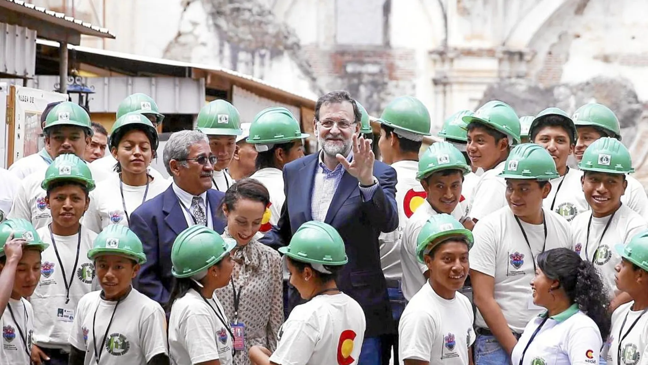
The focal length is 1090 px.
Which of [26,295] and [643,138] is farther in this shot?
[643,138]

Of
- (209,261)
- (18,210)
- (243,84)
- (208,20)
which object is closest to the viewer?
(209,261)

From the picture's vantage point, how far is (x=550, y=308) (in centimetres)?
571

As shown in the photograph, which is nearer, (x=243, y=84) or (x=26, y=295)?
(x=26, y=295)

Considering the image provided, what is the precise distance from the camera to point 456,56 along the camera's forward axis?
78.2 feet

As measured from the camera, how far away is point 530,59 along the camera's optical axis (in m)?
24.4

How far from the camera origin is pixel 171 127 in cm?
1462

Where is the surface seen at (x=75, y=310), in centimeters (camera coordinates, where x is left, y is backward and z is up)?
(143, -629, -74)

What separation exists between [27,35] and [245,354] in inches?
252

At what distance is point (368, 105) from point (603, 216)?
17.7 meters

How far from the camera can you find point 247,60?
76.7 ft

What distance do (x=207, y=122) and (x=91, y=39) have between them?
598 inches

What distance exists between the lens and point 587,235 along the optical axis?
6.55m

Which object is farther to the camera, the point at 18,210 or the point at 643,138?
the point at 643,138

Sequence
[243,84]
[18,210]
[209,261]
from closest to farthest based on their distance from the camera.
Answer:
[209,261] → [18,210] → [243,84]

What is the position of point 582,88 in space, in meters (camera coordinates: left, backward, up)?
(-5.78, -24.36, 2.11)

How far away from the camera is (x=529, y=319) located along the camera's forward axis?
6215 mm

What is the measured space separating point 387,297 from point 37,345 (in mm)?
2027

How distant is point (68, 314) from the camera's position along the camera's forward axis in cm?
627

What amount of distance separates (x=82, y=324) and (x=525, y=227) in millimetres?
2575

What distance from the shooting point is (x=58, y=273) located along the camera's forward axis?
630 centimetres

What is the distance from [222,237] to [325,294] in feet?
2.22

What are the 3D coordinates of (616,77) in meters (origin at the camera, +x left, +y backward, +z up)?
(-6.55, -24.31, 2.35)
